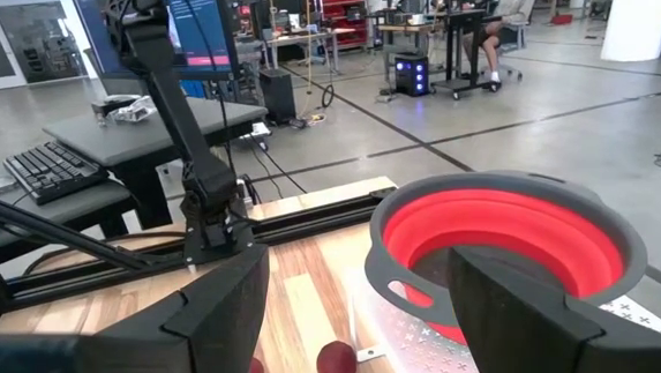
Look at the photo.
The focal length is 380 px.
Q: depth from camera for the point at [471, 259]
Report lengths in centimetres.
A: 9.3 centimetres
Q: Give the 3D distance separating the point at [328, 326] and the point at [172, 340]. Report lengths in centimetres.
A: 49.2 centimetres
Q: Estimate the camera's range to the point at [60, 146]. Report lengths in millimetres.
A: 1055 millimetres
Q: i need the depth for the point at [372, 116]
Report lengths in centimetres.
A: 437.5 centimetres
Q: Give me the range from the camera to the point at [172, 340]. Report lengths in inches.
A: 2.2 inches
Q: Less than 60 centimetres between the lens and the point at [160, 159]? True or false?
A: false
